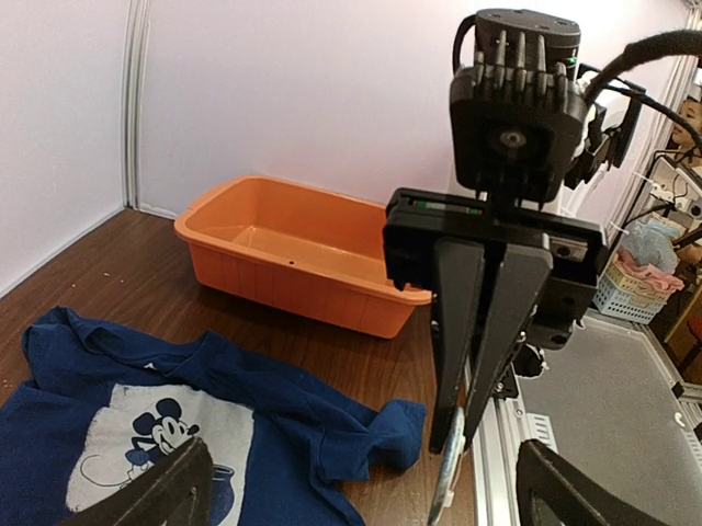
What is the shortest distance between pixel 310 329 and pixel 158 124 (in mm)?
545

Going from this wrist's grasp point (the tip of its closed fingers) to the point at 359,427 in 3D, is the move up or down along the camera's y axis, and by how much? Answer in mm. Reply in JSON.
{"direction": "down", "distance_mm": 86}

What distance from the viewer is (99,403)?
12.28 inches

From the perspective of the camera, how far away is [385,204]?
2.276ft

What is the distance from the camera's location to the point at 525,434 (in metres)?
0.42

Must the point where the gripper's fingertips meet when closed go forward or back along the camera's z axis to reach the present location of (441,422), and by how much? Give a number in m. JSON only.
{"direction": "forward", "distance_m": 0.026}

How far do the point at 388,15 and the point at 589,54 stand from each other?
36.3 cm

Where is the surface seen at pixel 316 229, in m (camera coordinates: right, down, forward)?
(-0.085, -0.085, 0.698)

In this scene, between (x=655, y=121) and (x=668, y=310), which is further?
(x=668, y=310)

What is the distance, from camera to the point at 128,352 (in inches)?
14.66

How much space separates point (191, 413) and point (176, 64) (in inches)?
25.19

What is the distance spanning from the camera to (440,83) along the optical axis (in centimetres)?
57.1

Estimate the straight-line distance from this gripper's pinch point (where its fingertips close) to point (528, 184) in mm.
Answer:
97

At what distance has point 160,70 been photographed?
23.40 inches

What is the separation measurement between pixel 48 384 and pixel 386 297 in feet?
1.35

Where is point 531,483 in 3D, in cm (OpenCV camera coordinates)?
(4.6, 5.6, 8.1)

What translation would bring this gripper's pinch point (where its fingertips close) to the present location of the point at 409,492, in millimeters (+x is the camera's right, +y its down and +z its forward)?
(49, 172, 240)

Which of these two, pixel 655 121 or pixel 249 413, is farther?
pixel 655 121

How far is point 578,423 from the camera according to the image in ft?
1.47

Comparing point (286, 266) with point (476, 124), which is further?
point (286, 266)

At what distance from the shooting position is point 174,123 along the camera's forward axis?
2.132 ft

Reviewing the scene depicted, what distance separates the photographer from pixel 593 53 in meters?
0.49

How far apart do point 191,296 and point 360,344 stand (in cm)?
25.9

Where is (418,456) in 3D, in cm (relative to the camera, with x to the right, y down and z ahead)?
(6.1, 19.4, 35.7)

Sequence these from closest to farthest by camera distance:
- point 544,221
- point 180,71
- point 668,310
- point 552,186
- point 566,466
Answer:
point 566,466 < point 552,186 < point 544,221 < point 180,71 < point 668,310

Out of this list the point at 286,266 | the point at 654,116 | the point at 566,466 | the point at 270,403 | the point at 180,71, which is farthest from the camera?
the point at 180,71

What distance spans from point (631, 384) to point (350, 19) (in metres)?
0.83
